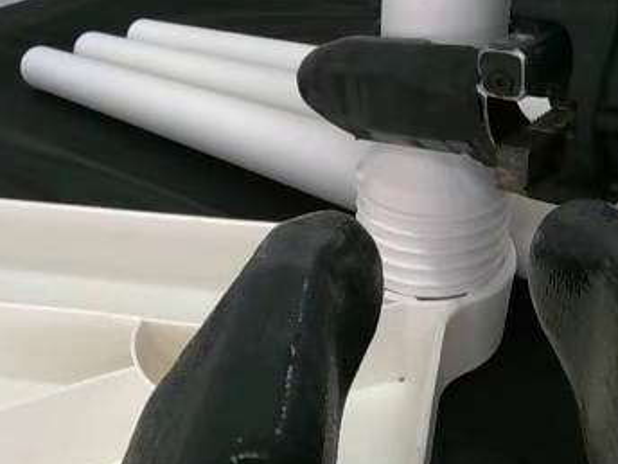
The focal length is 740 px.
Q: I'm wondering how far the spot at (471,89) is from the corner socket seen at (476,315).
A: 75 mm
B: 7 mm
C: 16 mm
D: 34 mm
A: A
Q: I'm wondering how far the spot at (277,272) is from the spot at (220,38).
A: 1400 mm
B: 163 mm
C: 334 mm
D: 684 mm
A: C
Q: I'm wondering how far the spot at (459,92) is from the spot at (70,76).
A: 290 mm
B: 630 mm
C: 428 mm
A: A
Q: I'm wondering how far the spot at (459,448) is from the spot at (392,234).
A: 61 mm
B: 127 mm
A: A
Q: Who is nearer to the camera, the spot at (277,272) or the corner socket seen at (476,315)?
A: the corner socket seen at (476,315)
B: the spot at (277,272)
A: B
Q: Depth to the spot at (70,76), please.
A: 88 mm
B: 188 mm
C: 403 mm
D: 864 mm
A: C
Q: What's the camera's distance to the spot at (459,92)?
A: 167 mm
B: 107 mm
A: A
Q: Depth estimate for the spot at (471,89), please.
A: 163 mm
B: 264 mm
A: A
